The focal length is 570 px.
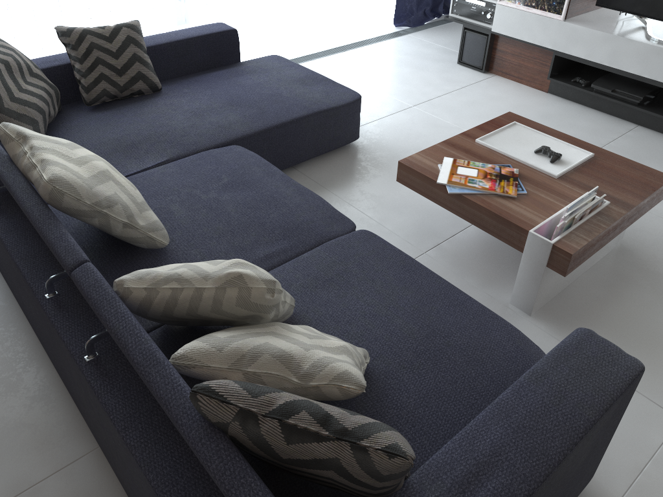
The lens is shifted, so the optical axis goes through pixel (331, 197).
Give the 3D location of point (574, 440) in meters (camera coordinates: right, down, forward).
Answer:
(0.49, 0.49, 1.15)

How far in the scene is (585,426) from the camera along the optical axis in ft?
3.86

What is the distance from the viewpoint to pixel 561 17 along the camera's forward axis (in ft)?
11.9

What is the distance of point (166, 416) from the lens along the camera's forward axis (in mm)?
1238

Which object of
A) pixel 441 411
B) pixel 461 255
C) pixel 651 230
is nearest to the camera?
pixel 441 411

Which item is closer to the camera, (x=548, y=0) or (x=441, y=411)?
(x=441, y=411)

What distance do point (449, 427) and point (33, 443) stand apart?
3.90 ft

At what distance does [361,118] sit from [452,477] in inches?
104

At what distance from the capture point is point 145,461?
3.78 ft

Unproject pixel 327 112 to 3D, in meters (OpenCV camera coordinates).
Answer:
(-0.02, -0.43, 2.94)

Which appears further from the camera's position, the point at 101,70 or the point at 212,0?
the point at 212,0

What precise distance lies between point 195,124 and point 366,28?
2.70 metres

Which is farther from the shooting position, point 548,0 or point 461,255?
point 548,0

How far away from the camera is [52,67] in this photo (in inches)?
109

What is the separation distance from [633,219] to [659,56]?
1.54 m

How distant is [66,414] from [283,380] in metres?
0.96

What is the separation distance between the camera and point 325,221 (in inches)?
82.7

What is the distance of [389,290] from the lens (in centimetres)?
177

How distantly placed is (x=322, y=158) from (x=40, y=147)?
1.61 metres

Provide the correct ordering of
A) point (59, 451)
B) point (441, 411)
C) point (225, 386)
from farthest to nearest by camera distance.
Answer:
point (59, 451), point (441, 411), point (225, 386)

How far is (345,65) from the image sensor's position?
4278 mm

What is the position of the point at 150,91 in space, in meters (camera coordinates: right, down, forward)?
(-0.93, -0.54, 2.93)

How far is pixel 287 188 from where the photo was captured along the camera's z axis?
2272 millimetres
